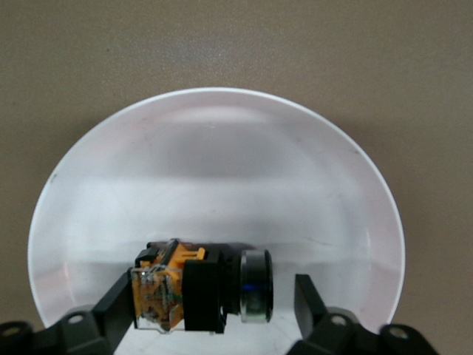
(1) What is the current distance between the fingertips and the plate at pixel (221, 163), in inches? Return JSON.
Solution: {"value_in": 2.7}
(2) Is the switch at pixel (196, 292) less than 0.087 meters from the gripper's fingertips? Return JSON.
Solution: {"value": true}
